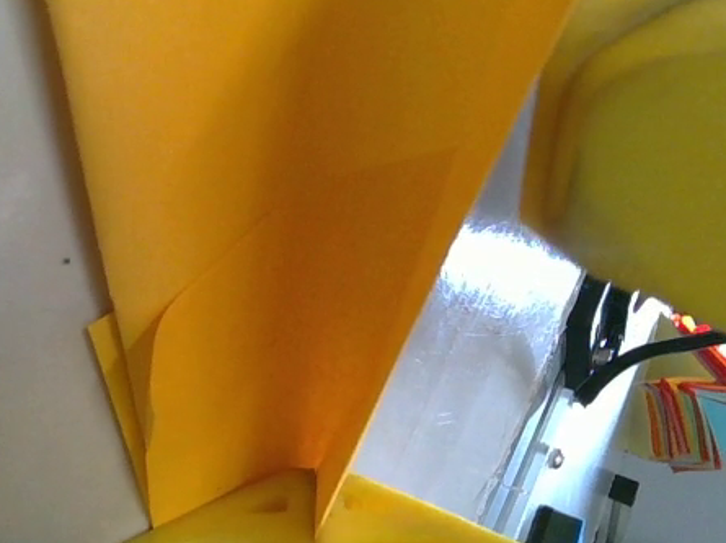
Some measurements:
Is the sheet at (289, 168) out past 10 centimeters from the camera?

no

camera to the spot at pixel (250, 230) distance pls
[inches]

About 2.7 inches.

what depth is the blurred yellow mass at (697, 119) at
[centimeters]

3.9 centimeters.

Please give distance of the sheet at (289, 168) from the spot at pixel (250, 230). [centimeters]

Close to 0.8 centimeters.

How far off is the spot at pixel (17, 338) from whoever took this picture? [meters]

Looks like 0.051 meters.

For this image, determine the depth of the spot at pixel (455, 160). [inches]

Close to 2.5 inches.

